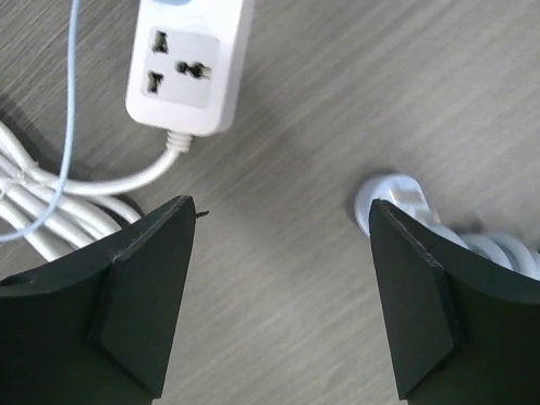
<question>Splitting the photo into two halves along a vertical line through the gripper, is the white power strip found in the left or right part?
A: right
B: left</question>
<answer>B</answer>
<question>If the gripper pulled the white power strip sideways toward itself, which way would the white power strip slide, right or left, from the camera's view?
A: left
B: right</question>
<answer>B</answer>
